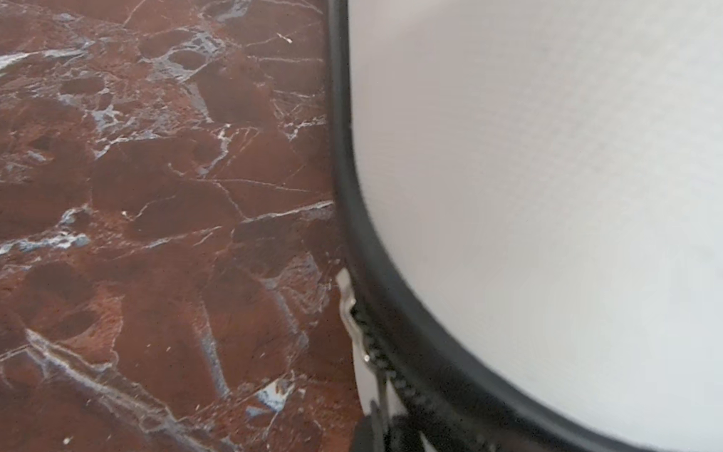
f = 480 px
how far apart the white shell at (673, 115) and the point at (317, 403)
I need it in metres. Somewhere around 0.161m.
How far does the camera sit from the white shell at (673, 115) (metres)? The white shell at (673, 115) sits about 0.047m away.
The point at (299, 156) or the point at (66, 253), which one's closer? The point at (66, 253).
How far into the scene is the point at (201, 204), counting from the camera (metres)? Roughly 0.225m from the viewpoint.
Determine whether the point at (109, 208) is located at a distance greater than 0.3m from the camera. Reply YES or NO. NO.
What's the straight distance from the point at (109, 208) over to the point at (303, 232) (metres)? About 0.085m apart.
Say whether the point at (303, 232) sits closer to the lens than the point at (317, 403) does. Reply YES or NO. NO.
What is the Euclidean distance between the point at (299, 156) and the point at (325, 277) (metres)? Looks like 0.066m.
